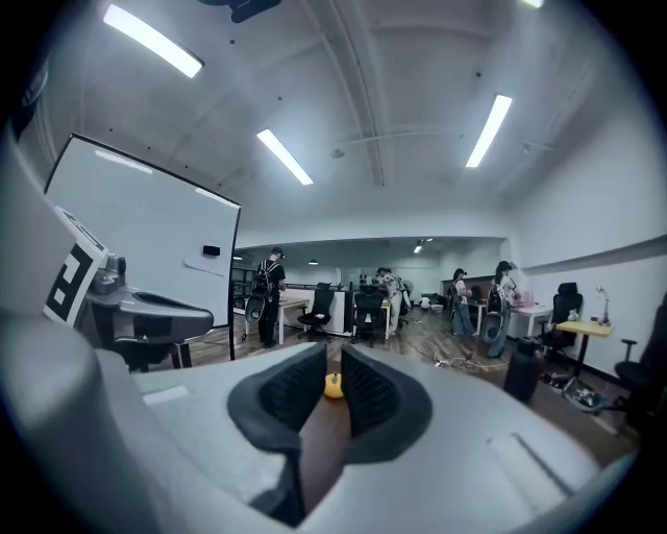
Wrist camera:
1. How far away from the viewer does point (x=207, y=313) sit? Tell me briefly.
I'd estimate 0.15 m.
2. How far away from the viewer does point (x=279, y=236) sit? Tell me briefly.
I'd estimate 3.97 m.
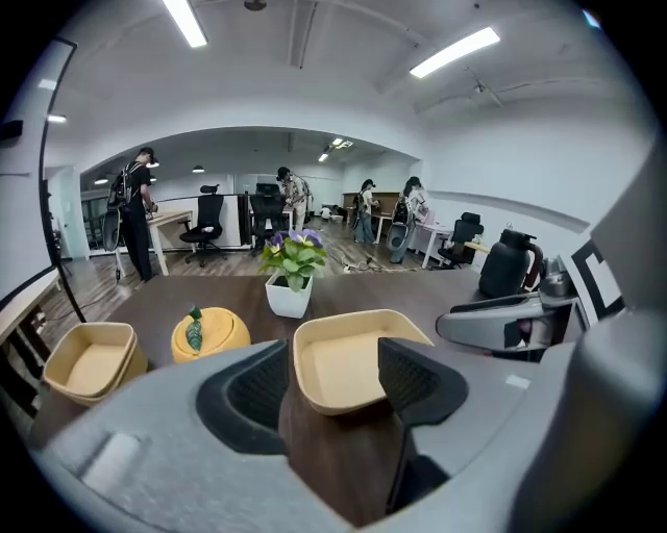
3. How far away from the viewer does point (x=425, y=193) sit? Tell me briefly.
I'd estimate 2.96 m.
4. How far away from the viewer does point (x=424, y=244) sit? Tell me briefly.
I'd estimate 3.12 m.
